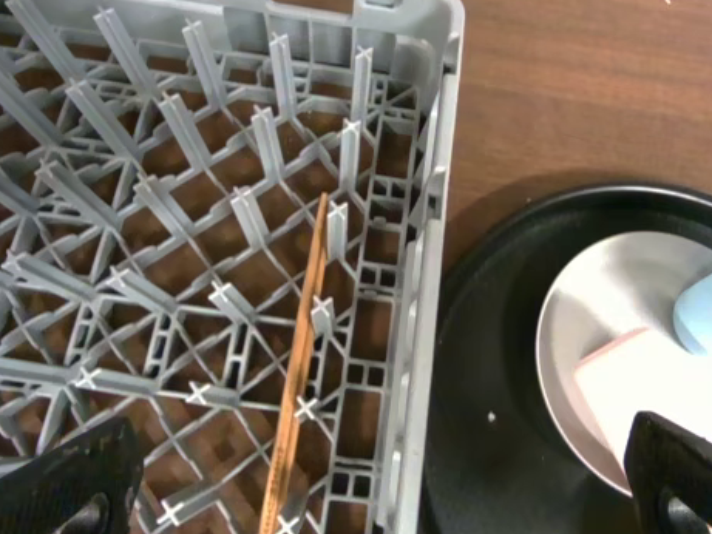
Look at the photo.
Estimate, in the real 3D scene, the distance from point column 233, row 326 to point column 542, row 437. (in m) 0.219 m
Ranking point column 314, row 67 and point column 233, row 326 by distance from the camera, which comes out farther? point column 314, row 67
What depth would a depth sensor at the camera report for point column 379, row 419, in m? 0.326 m
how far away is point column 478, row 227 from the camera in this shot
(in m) 0.378 m
